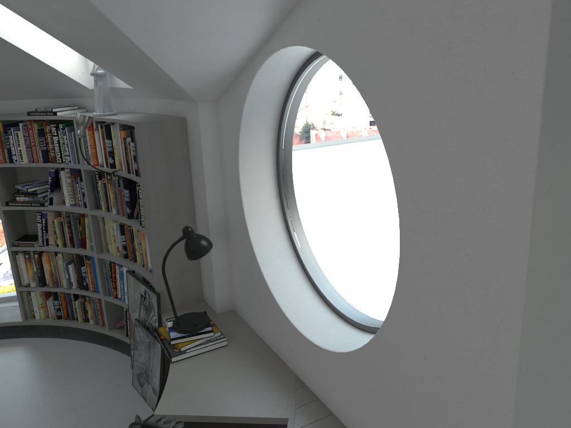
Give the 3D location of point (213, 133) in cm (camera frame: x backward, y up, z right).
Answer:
(-319, 42, -47)

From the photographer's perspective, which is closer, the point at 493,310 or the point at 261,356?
the point at 493,310

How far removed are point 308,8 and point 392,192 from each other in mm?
19549

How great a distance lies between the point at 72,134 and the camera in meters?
3.95

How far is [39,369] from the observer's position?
4144 millimetres

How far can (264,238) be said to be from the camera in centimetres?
309

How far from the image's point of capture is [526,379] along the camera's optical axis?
1458mm

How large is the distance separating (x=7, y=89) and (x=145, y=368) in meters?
2.62

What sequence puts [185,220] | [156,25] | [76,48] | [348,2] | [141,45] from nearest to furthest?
[348,2] → [156,25] → [141,45] → [76,48] → [185,220]

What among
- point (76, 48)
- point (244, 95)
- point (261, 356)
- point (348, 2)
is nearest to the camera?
point (348, 2)

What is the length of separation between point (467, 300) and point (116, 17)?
5.33 feet

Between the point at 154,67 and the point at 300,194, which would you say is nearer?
the point at 154,67

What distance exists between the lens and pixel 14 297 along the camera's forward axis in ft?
16.4

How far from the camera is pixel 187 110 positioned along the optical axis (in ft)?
10.9

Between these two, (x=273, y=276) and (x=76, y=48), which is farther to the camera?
(x=76, y=48)

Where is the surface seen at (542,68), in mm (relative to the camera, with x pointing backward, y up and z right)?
(-1203, 319, 625)

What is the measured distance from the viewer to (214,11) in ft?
6.66

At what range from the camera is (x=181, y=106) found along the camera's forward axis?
341 cm

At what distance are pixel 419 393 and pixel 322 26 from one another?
147cm

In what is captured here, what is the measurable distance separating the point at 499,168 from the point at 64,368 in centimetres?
400

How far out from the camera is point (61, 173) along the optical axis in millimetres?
4158

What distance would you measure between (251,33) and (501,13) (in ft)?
4.23

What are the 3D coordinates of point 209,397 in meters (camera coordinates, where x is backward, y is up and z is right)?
(-2.62, -1.05, -0.40)
